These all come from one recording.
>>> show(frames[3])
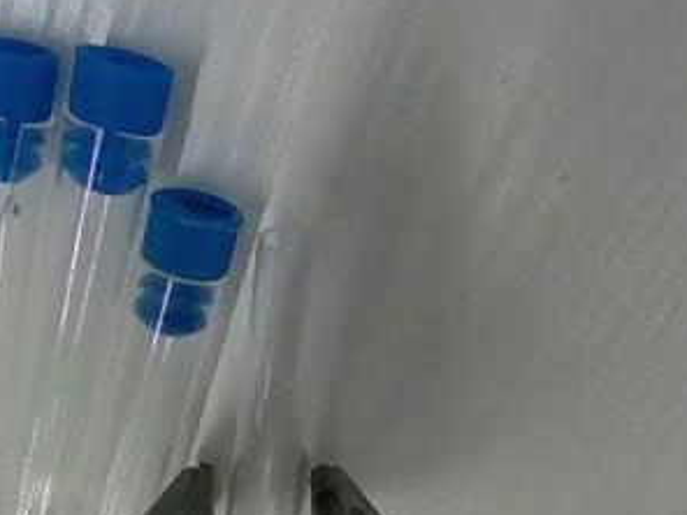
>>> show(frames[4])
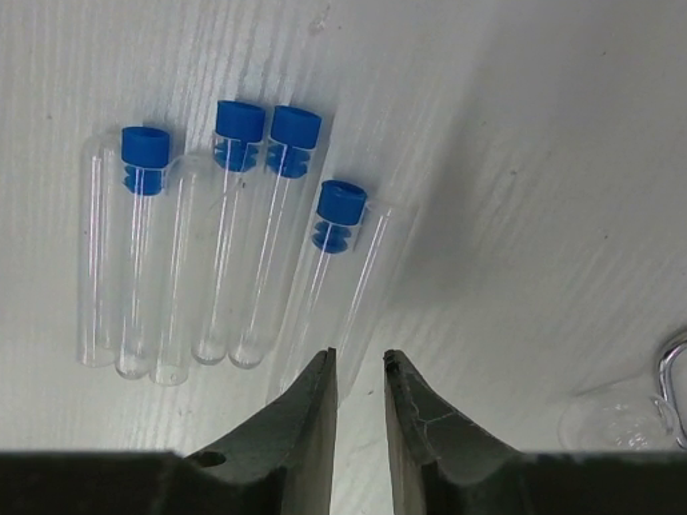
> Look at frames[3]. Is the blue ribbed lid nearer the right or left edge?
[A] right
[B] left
B
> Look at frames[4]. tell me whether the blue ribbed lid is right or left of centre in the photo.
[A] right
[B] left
B
